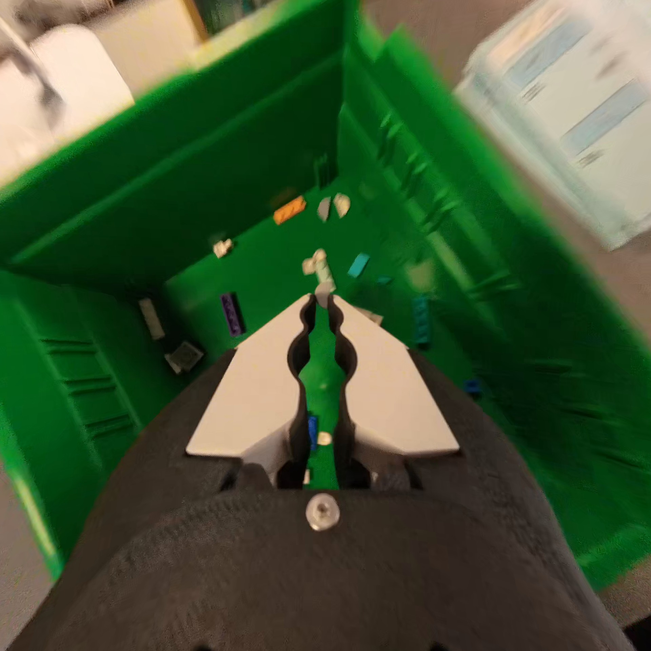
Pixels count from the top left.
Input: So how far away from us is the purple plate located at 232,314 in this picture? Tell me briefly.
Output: Looks like 19.8cm.
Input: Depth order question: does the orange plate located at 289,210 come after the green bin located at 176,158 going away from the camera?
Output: yes
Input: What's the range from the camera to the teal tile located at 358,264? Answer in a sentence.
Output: The camera is 19.8cm from the teal tile located at 358,264.
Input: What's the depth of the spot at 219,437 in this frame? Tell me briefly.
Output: Approximately 6.7cm.
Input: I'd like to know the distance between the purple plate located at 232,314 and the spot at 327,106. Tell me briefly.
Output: Estimated: 14.2cm.
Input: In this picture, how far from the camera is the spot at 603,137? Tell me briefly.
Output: Somewhere near 18.8cm.
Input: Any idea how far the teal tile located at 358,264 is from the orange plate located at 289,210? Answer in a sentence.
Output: That's roughly 6.7cm.
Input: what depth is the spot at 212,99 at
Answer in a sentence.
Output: The camera is 12.1cm from the spot at 212,99.
